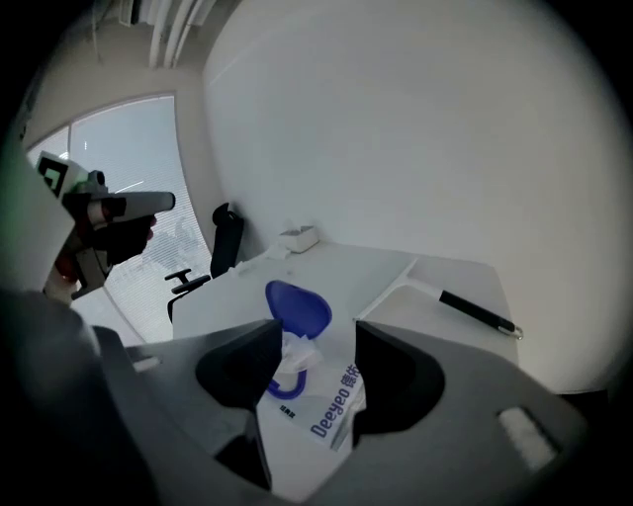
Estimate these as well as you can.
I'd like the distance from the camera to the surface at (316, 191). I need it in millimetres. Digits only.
515

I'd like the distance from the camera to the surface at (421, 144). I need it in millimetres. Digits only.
258

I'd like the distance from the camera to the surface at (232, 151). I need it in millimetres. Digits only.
782

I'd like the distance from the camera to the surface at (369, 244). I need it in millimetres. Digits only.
470

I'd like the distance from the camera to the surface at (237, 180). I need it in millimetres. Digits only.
870

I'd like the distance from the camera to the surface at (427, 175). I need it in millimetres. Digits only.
282

